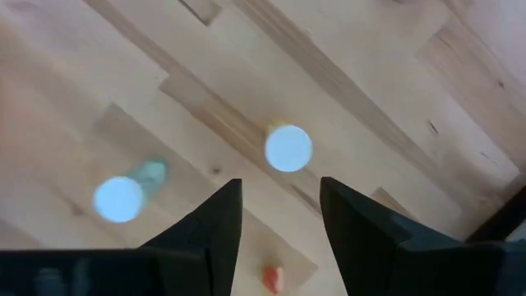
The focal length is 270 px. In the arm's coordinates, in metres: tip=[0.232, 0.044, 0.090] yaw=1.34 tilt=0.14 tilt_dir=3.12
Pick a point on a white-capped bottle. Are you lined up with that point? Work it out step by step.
White-capped bottle: at (288, 148)
Spot straight below the gripper: (283, 161)
Gap right in the picture ≈ 0.003 m
Gap up in the picture ≈ 0.008 m
Picture right, in the arm's axes = (cos(yaw), sin(yaw)) = (cos(1.34), sin(1.34)) = (0.229, 0.973)
Picture up, in the arm's axes = (-sin(yaw), cos(yaw)) = (-0.973, 0.229)
Move = gap right · picture right + gap up · picture up = 0.003 · (0.229, 0.973) + 0.008 · (-0.973, 0.229) = (-0.007, 0.005) m
Goal = tip + move = (0.232, 0.044) + (-0.007, 0.005) = (0.225, 0.049) m
Length of the move = √((-0.007)² + 0.005²) = 0.009 m
Lined up (within 0.02 m)? 0.009 < 0.02, so yes
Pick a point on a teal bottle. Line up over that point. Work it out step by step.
Teal bottle: at (120, 199)
Spot straight below the gripper: (283, 161)
Gap right in the picture ≈ -0.094 m
Gap up in the picture ≈ -0.023 m
Picture right, in the arm's axes = (cos(yaw), sin(yaw)) = (cos(1.34), sin(1.34)) = (0.229, 0.973)
Picture up, in the arm's axes = (-sin(yaw), cos(yaw)) = (-0.973, 0.229)
Move = gap right · picture right + gap up · picture up = -0.094 · (0.229, 0.973) + (-0.023) · (-0.973, 0.229) = (0.001, -0.097) m
Goal = tip + move = (0.232, 0.044) + (0.001, -0.097) = (0.233, -0.053) m
Length of the move = √(0.001² + (-0.097)²) = 0.097 m
Lined up before moving (within 0.02 m)? 0.097 ≥ 0.02, so no
